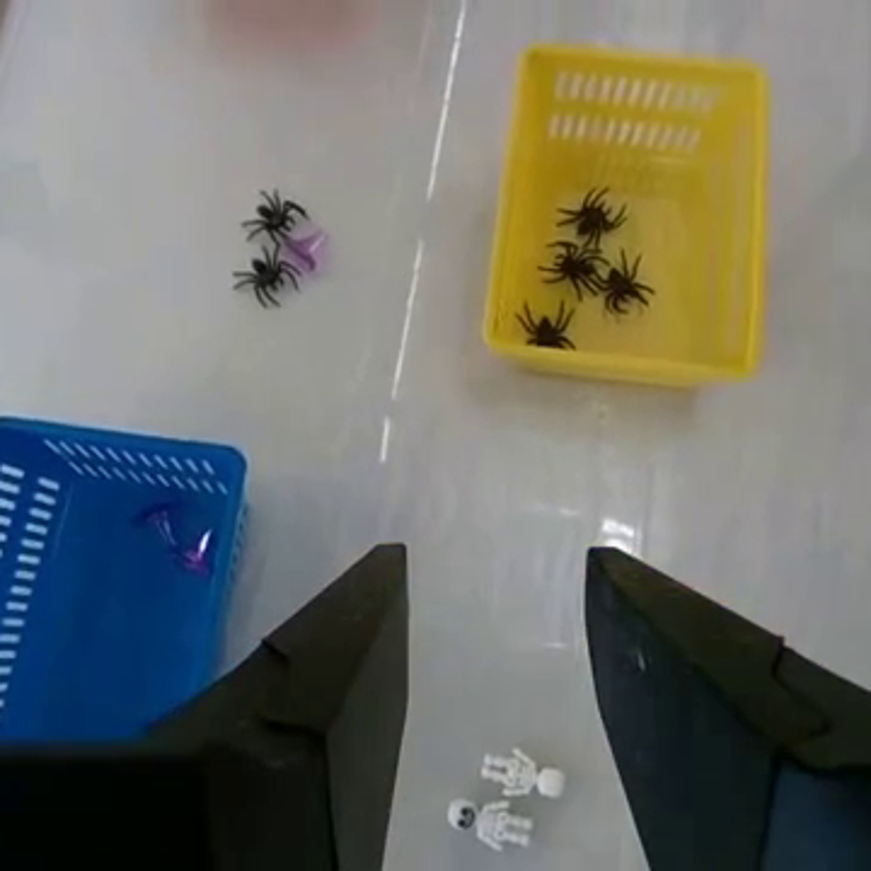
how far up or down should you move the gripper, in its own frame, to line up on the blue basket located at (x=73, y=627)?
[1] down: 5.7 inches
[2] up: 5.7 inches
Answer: [1]
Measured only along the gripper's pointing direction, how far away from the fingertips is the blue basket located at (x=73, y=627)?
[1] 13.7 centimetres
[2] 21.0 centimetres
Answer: [2]
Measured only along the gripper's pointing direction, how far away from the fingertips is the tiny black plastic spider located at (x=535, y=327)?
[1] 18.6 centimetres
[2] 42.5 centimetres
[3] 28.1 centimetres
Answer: [3]
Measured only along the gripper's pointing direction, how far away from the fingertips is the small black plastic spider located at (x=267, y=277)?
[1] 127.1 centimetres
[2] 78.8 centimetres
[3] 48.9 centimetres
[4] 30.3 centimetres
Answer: [4]
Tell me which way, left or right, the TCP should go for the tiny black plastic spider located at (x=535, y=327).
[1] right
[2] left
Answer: [1]
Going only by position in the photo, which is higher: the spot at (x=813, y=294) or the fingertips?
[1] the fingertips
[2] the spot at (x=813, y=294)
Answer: [2]
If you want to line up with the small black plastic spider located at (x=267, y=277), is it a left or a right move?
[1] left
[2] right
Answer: [1]
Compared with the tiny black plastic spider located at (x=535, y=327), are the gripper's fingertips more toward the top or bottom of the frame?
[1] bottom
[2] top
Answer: [1]
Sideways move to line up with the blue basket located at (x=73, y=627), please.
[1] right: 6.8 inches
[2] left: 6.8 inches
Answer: [2]
